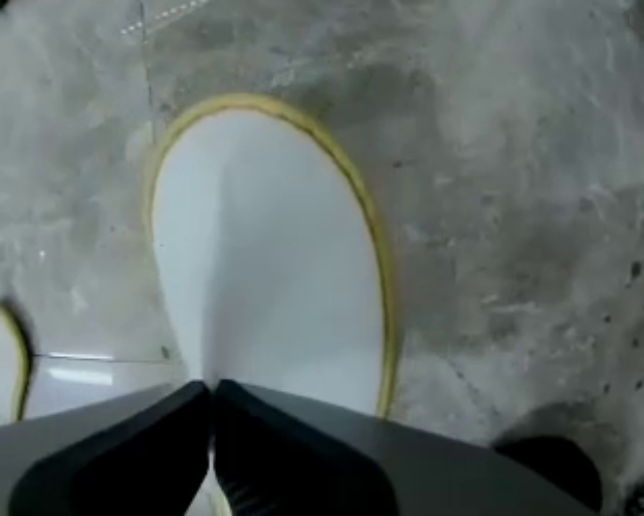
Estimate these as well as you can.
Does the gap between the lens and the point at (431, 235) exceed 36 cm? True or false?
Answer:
false
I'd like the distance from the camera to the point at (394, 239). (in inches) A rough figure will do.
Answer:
Depth: 6 in.
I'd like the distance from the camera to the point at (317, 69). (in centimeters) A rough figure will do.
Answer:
That's 16 cm.
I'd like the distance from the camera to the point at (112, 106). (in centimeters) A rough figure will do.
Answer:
16 cm.
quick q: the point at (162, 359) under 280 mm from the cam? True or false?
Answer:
true
